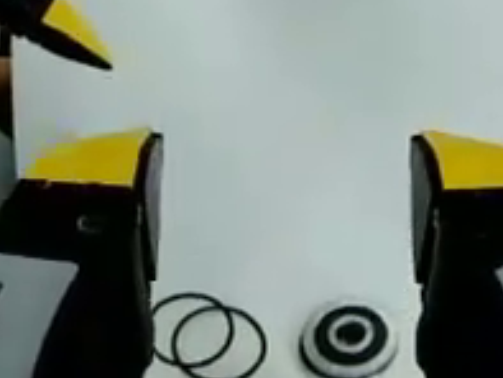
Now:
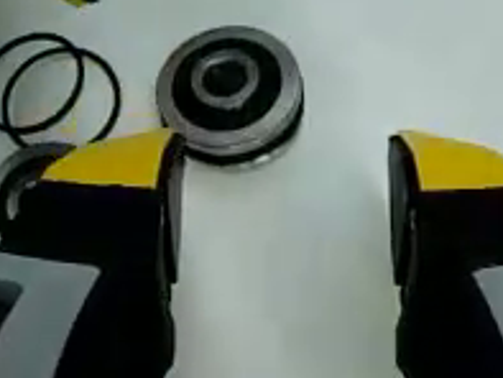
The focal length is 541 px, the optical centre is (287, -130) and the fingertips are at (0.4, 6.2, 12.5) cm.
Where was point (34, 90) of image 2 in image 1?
[195, 337]
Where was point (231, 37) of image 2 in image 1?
[352, 304]
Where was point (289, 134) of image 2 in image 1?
[391, 360]
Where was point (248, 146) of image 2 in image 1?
[364, 372]
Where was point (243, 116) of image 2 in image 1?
[363, 356]
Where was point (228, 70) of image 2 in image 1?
[353, 328]
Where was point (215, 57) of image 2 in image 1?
[343, 319]
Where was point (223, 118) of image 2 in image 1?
[348, 357]
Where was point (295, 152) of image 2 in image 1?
[393, 369]
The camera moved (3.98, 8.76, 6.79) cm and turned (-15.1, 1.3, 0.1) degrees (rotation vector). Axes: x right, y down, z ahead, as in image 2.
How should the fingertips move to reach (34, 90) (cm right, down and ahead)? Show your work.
In image 1: (195, 337)
Lens distortion: significant, but it mostly cancels in the depth
With the camera's turn undone = (195, 337) rotated by (15.1, -1.3, -0.1) degrees = (199, 132)
Disparity in x = 199 - 34 = 165 px
Pixels from centre = 199 - 287 = -88 px
Depth = (focal length × move right - pixels from centre × move ahead) / disparity = (541 × 3.98 - (-88) × 6.79) / 165 = (2153.18 - (-597.52)) / 165 = 2750.7 / 165 = 16.7 cm
Right of the camera ≈ -9.0 cm
Down from the camera ≈ 7.9 cm
Offset = (right, down, depth) - fingertips = (-9.0, 7.9, 16.7) - (0.4, 6.2, 12.5) = (-9.4, 1.7, 4.2) cm
If I closed now, would that point be between the fingertips? no
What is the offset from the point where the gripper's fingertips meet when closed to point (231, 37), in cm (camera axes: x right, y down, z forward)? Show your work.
In image 1: (352, 304)
Lens distortion: too large to triangulate
Depth ≈ 15.4 cm
Right of the camera ≈ -1.7 cm
Down from the camera ≈ 4.9 cm
Offset = (right, down, depth) - fingertips = (-1.7, 4.9, 15.4) - (0.4, 6.2, 12.5) = (-2.1, -1.3, 2.9) cm
If I closed now, would that point be between the fingertips? no
